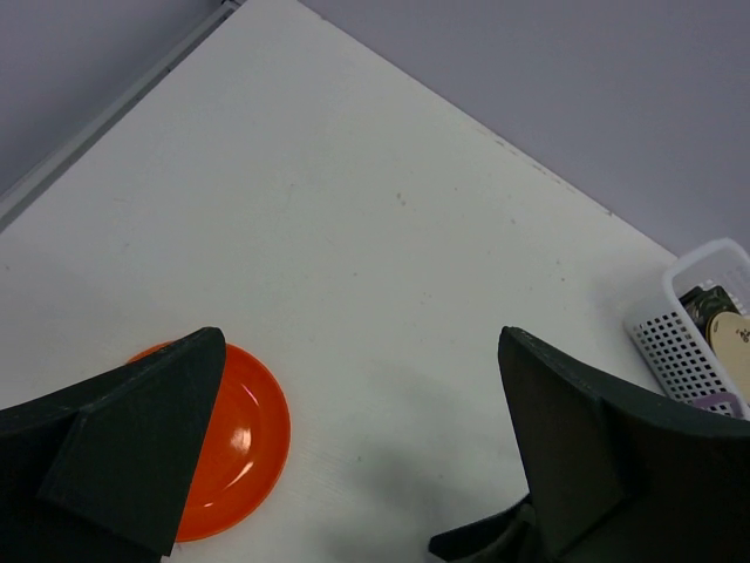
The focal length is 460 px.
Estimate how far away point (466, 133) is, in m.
0.69
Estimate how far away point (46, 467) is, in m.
0.07
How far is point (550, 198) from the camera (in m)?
0.71
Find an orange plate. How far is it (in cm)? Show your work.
Pixel: (246, 445)
Opposite edges: (222, 531), (265, 367)
Apparent size = sqrt((265 - 222)^2 + (531 - 367)^2) = 170 px
Physical size: about 12.7 cm
Depth = focal length * physical size / apparent size = 460 * 12.7 / 170 = 34.4 cm
